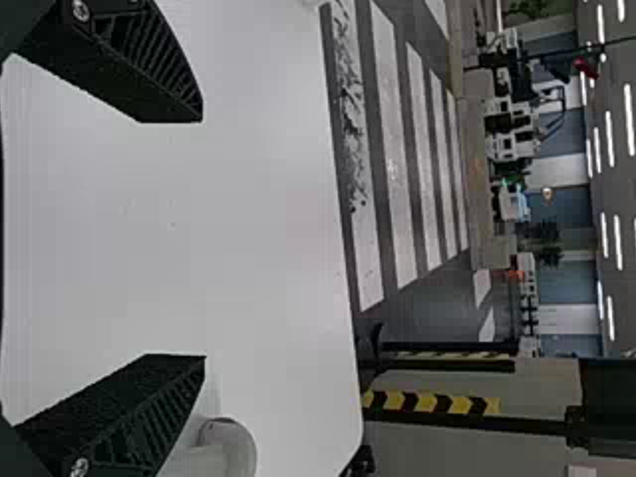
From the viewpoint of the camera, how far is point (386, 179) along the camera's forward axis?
326.9 cm

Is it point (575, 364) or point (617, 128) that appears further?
point (617, 128)

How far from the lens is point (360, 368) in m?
2.513

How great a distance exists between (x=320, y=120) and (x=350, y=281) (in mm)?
1906

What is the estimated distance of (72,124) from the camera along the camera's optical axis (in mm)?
366

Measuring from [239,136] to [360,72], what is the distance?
263.9 cm

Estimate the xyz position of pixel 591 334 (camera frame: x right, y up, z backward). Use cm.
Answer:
(821.6, -291.2, -1213.5)

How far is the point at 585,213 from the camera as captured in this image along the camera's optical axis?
12243 millimetres

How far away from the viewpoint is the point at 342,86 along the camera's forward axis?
8.754 ft

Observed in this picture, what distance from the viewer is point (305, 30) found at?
0.723 meters

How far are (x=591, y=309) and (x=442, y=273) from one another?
408.07 inches

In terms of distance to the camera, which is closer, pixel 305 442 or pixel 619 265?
pixel 305 442

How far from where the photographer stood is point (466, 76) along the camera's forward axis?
6.253 metres

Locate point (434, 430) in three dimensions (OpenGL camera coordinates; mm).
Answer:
(655, -1080, -2366)

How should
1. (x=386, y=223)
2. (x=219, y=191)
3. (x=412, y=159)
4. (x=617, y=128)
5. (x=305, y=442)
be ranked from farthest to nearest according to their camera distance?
(x=617, y=128) → (x=412, y=159) → (x=386, y=223) → (x=305, y=442) → (x=219, y=191)

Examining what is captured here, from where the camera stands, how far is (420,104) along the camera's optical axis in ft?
14.181

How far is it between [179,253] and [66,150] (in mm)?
137

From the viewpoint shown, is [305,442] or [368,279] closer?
[305,442]

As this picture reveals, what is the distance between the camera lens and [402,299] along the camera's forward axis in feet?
11.127

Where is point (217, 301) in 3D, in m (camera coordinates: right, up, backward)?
(-0.109, -0.069, -0.493)

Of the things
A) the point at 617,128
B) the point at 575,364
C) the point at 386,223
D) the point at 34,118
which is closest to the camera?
the point at 34,118

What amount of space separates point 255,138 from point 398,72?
352.3cm

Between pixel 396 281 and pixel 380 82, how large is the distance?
1.543 m
